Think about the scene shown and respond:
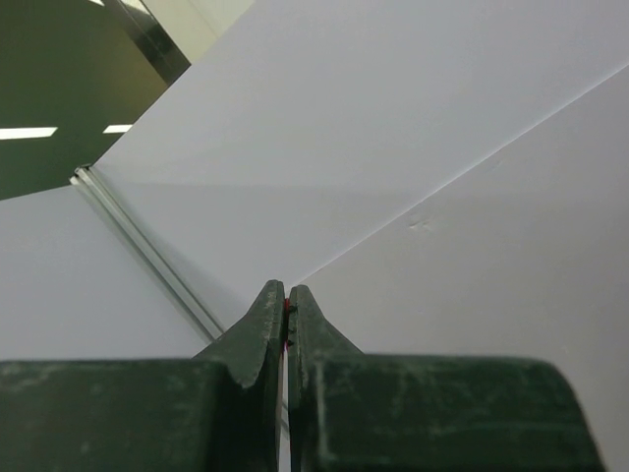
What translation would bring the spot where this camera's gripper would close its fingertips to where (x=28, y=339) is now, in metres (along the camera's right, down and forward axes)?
(-0.313, 0.098, 0.309)

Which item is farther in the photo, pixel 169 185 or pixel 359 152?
pixel 169 185

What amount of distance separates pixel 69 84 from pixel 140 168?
6.655ft

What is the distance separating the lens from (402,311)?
635mm

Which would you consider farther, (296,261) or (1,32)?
(1,32)

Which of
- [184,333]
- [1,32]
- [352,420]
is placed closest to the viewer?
[352,420]

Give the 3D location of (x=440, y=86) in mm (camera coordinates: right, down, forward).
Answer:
(159, -189, 545)

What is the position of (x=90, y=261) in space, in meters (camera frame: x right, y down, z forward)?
(-0.318, 0.036, 0.585)

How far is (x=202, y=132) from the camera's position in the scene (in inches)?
23.99

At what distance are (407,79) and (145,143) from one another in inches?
15.13

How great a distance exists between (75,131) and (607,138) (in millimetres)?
2783

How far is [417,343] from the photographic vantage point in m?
0.644

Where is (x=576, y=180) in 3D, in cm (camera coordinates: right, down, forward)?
(32.9, -7.0, 54.9)

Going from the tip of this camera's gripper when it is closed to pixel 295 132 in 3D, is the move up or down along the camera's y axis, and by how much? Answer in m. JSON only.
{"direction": "up", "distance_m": 0.163}

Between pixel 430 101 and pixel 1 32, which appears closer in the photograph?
pixel 430 101

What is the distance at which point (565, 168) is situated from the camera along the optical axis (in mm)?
547

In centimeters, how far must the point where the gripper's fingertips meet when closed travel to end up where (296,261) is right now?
49.3

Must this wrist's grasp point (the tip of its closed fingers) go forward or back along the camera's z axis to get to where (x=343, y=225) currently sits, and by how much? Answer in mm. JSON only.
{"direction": "forward", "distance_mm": 467}

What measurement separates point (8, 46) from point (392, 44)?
6.935 ft

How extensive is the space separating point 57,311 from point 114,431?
0.567 metres

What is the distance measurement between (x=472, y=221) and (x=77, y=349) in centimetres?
53.3

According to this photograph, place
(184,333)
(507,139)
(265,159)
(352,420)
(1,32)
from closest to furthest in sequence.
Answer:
(352,420) → (507,139) → (265,159) → (184,333) → (1,32)

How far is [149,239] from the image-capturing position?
66.8 cm

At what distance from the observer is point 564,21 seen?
504 millimetres

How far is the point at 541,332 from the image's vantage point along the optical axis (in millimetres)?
609

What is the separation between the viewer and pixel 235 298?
674mm

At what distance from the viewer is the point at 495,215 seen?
0.577 metres
